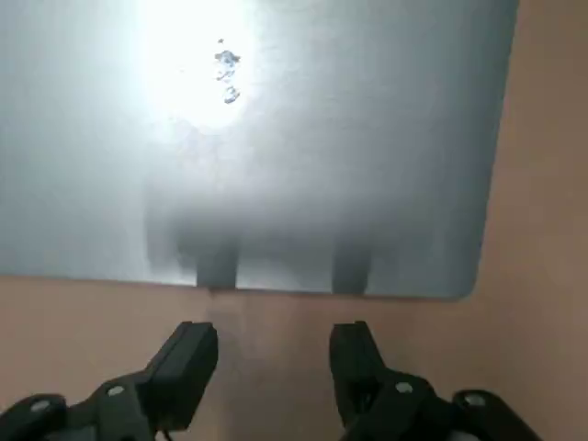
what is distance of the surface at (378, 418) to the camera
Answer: It's 0.083 m away.
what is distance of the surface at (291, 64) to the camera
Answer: It's 0.176 m away.
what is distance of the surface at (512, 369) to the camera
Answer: It's 0.212 m away.
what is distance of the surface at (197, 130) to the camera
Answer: It's 0.177 m away.
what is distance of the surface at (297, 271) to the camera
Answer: It's 0.191 m away.
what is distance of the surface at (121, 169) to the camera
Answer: It's 0.176 m away.
